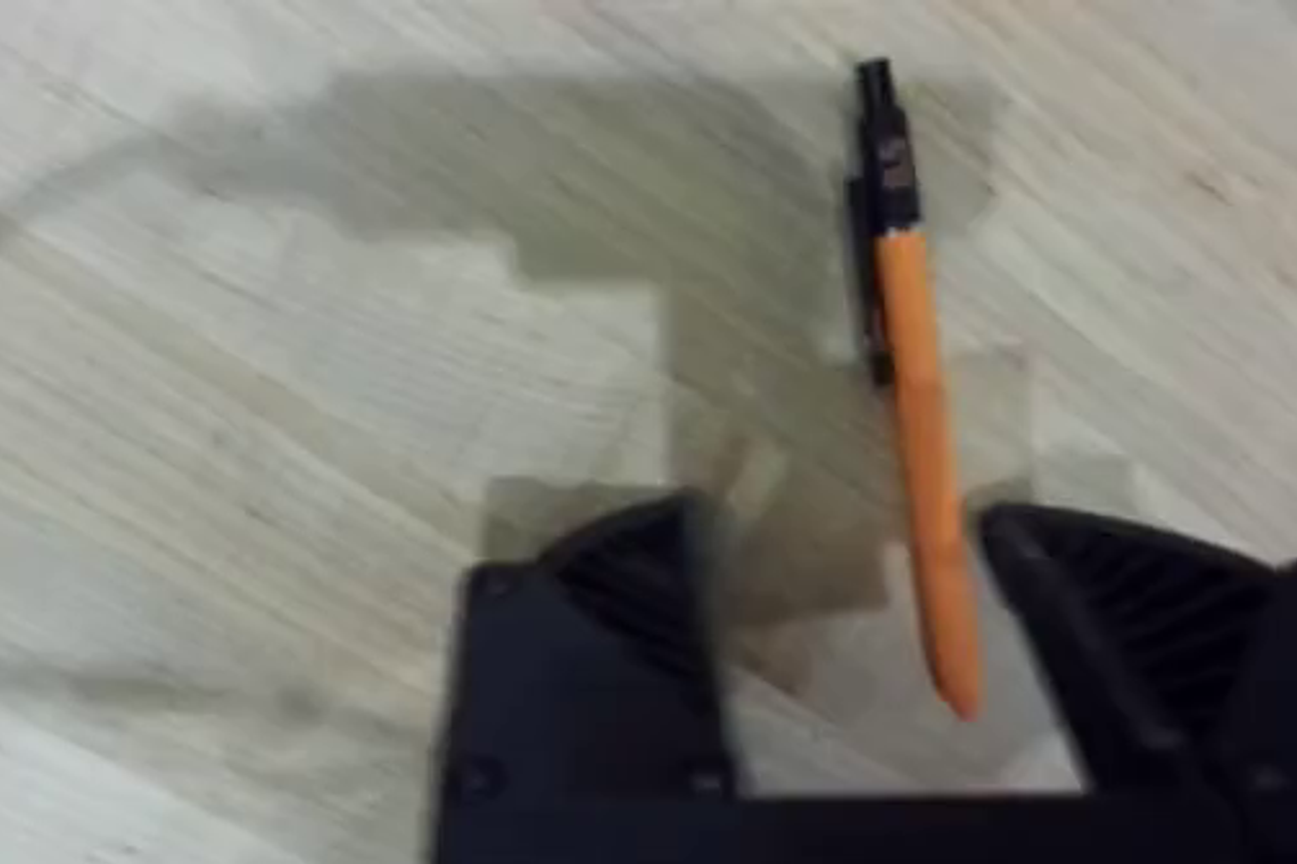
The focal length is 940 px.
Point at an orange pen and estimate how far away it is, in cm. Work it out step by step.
Position in the image: (898, 297)
Opposite edges: (864, 62), (952, 708)
Size in the image = sqrt((952 - 864)**2 + (708 - 62)**2) = 652 px
Physical size ~ 14.5 cm
Depth = focal length * physical size / size in the image = 940 * 14.5 / 652 = 20.9 cm
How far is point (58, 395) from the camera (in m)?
0.186
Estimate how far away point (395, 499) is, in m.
0.199
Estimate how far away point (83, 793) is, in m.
0.204
